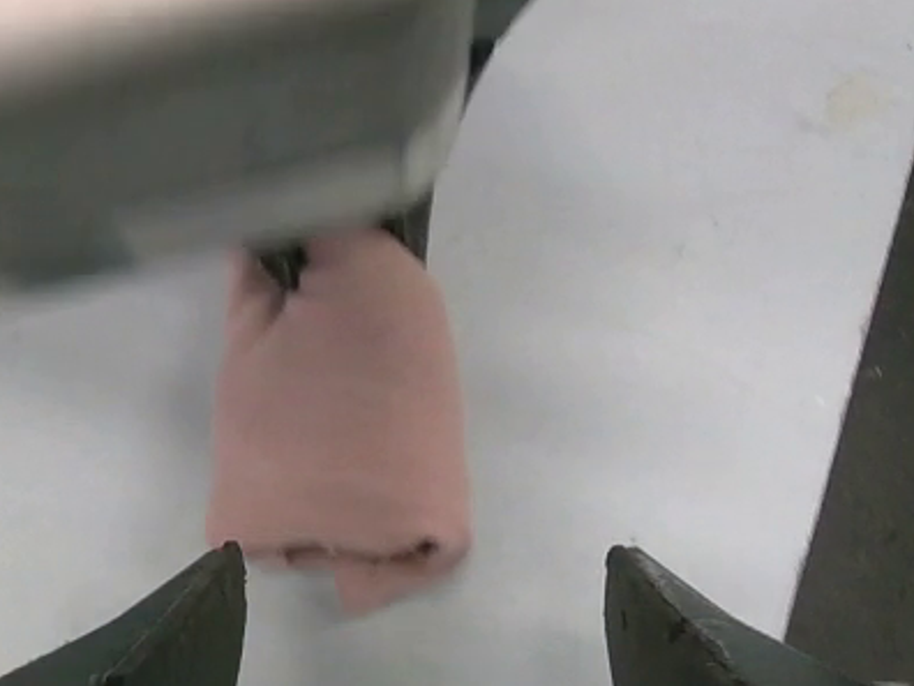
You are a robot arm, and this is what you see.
Q1. Along the line the hand is pointing, how far ahead of the fingertips does the pale pink-beige cloth garment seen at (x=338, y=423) lie?
Options: 14 mm | 22 mm | 9 mm | 34 mm
A1. 34 mm

Q2. Does the pale pink-beige cloth garment appear on the left or right relative to the tool tip?
Options: left | right
A2. left

